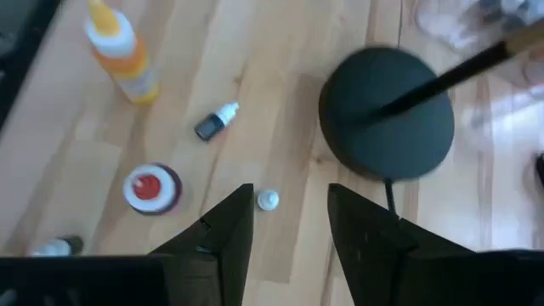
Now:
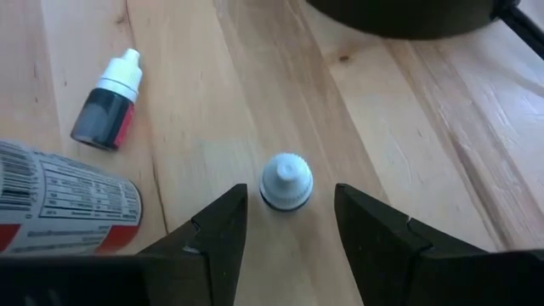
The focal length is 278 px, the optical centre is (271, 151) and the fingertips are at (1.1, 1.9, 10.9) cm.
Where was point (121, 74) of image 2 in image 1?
[227, 113]
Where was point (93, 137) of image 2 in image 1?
[204, 134]
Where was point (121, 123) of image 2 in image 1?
[216, 133]
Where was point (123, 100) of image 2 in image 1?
[222, 124]
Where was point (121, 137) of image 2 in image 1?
[213, 138]
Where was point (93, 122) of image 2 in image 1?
[207, 128]
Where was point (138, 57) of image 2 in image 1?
[237, 108]
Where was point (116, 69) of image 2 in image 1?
[227, 110]
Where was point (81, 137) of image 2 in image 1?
[199, 131]
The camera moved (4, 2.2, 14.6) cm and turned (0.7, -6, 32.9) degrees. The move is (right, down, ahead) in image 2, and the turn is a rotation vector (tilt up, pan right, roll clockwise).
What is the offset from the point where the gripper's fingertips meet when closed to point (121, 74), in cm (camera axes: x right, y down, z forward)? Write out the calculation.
Match in image 1: (227, 113)
Lens distortion: small
Without the rotation = (227, 113) rotated by (-0.7, 6, -32.9) degrees = (243, 138)
Parallax in x = 243 − 121 = 122 px
Pixels from centre = 243 − 271 = -28 px
Depth = (focal length × move right − pixels from centre × move ahead) / parallax = (278 × 4 − (-28) × 14.6) / 122 = (1112 − (-408.8)) / 122 = 1520.8 / 122 = 12.5 cm
Right of the camera = (x − centre x) × depth / focal length = (121 − 271) × 12.5 / 278 = -6.7 cm
Down from the camera = (y − centre y) × depth / focal length = (74 − 151) × 12.5 / 278 = -3.5 cm
From the fingertips = (right, down, depth) − fingertips = (-6.7, -3.5, 12.5) − (1.1, 1.9, 10.9) = (-7.8, -5.4, 1.6) cm
Is that point where the fingertips would close? no
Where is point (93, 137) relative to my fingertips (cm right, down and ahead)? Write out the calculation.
Match in image 1: (204, 134)
Lens distortion: small
Without the rotation = (204, 134) rotated by (-0.7, 6, -32.9) degrees = (235, 168)
Parallax in x = 235 − 93 = 142 px
Pixels from centre = 235 − 271 = -36 px
Depth = (focal length × move right − pixels from centre × move ahead) / parallax = (278 × 4 − (-36) × 14.6) / 142 = (1112 − (-525.6)) / 142 = 1637.6 / 142 = 11.5 cm
Right of the camera = (x − centre x) × depth / focal length = (93 − 271) × 11.5 / 278 = -7.4 cm
Down from the camera = (y − centre y) × depth / focal length = (137 − 151) × 11.5 / 278 = -0.6 cm
From the fingertips = (right, down, depth) − fingertips = (-7.4, -0.6, 11.5) − (1.1, 1.9, 10.9) = (-8.5, -2.5, 0.6) cm
Is that point where the fingertips would close? no
